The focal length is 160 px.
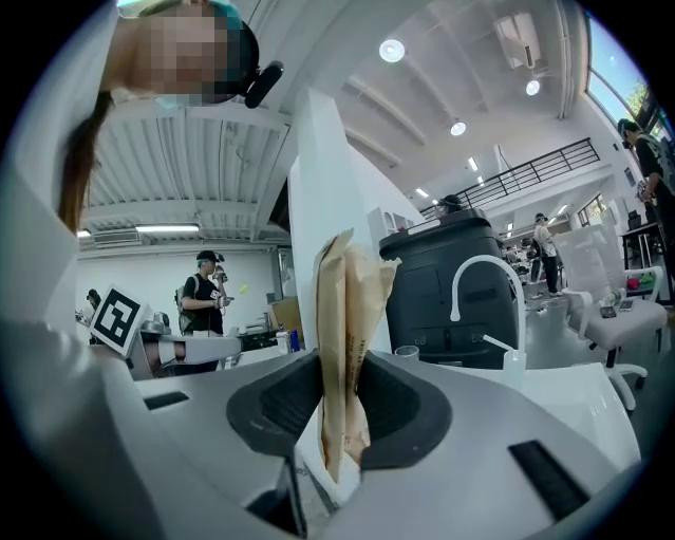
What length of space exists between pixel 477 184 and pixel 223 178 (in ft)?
21.369

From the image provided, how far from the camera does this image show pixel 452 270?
53.5 cm

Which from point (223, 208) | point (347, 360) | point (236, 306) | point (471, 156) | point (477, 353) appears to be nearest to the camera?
point (347, 360)

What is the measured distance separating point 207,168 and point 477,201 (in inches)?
251.86

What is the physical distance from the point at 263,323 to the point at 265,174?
6.374ft

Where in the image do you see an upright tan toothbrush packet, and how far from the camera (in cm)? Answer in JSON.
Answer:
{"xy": [344, 308], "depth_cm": 8.2}

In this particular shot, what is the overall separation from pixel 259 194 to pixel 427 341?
281.4cm

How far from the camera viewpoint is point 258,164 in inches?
70.64

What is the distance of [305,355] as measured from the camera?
9.4 cm

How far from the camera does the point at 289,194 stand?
5.525 feet

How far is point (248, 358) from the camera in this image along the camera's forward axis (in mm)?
900

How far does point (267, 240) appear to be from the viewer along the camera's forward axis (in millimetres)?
3631

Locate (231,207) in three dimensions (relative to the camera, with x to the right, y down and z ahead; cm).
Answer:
(-188.2, -111.4, 244.6)

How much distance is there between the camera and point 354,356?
0.276 ft

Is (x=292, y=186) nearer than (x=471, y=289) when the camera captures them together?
No

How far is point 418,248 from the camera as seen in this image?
630 millimetres

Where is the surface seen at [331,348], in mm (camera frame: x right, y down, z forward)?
(-4, 44, 84)

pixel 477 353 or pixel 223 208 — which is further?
pixel 223 208
